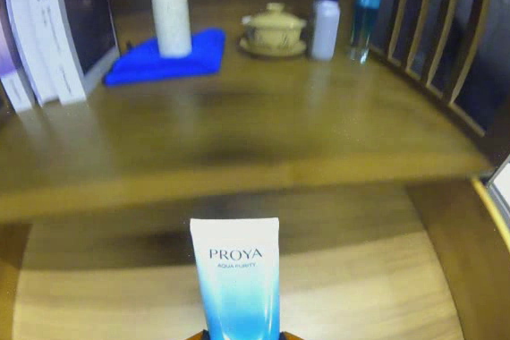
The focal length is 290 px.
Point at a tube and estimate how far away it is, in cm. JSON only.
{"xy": [238, 310], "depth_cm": 12.1}
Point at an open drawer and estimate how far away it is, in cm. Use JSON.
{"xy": [93, 310], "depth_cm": 25.4}
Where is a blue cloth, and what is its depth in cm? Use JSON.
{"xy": [197, 58], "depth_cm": 28.9}
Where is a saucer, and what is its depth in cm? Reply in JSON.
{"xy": [274, 53], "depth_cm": 31.4}
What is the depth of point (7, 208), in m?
0.180
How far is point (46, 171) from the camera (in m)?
0.204
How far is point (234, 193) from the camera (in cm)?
19.6
